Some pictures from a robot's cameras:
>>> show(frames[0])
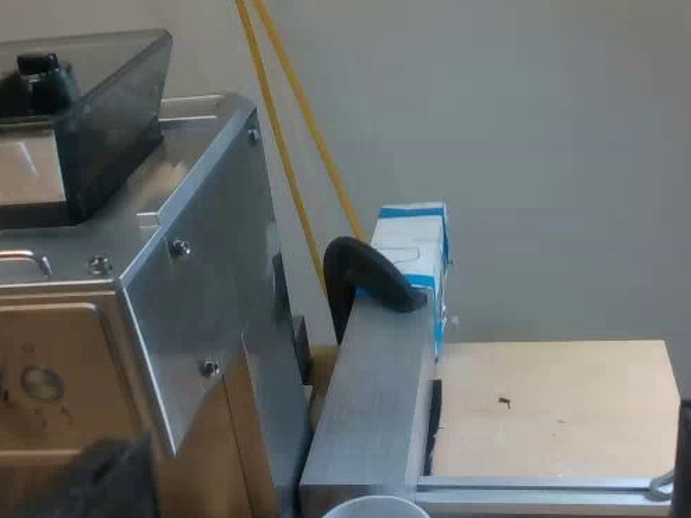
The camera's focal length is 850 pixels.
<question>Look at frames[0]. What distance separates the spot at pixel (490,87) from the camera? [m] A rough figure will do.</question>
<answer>~1.12 meters.</answer>
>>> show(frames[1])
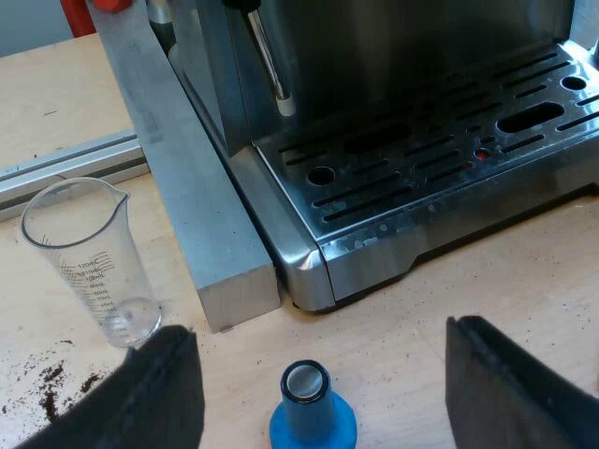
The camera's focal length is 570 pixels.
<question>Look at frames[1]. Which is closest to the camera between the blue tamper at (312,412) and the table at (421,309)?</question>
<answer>The blue tamper.</answer>
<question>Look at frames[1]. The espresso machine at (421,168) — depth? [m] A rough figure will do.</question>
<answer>~0.40 meters.</answer>
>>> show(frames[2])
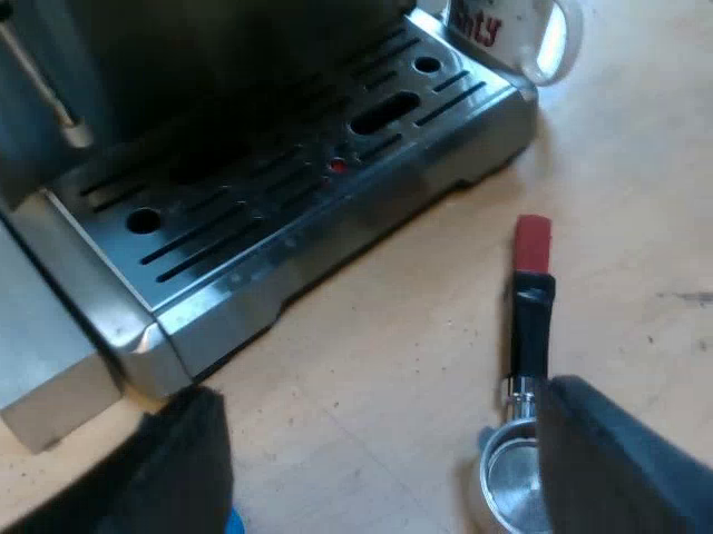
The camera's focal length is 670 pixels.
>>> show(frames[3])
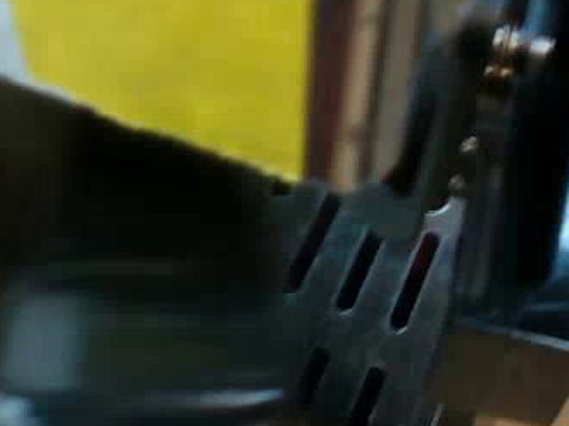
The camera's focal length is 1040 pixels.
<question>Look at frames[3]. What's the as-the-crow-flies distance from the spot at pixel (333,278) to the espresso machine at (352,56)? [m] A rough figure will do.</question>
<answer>~0.22 meters.</answer>
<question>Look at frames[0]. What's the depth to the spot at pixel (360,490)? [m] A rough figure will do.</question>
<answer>~0.60 meters.</answer>
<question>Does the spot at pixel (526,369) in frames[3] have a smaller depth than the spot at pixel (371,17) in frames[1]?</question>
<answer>Yep.</answer>
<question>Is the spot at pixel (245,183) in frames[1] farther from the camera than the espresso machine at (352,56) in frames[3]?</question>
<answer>Yep.</answer>
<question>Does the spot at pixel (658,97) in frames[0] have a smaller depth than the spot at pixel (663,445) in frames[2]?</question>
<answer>Nope.</answer>
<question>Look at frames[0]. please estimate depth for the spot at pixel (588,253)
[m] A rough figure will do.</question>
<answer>~1.21 meters.</answer>
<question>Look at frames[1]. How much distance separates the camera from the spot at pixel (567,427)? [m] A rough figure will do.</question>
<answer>~0.08 meters.</answer>
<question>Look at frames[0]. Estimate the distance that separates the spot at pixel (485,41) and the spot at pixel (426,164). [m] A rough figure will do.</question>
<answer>~0.19 meters.</answer>
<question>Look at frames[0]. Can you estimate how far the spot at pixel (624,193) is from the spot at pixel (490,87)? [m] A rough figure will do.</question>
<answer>~0.24 meters.</answer>
